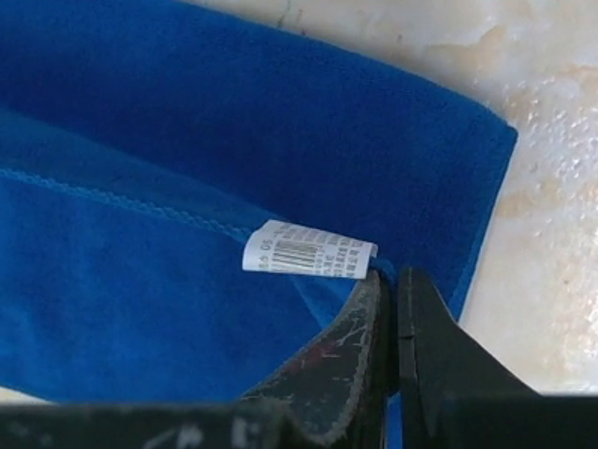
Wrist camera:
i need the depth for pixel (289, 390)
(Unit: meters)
roughly 0.081 m
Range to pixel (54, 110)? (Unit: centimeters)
roughly 25.5 cm
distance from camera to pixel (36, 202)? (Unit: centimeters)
roughly 26.3 cm
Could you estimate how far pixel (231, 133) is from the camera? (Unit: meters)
roughly 0.239 m
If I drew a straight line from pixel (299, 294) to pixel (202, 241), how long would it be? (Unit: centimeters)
roughly 4.0 cm
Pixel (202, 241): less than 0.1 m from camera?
no
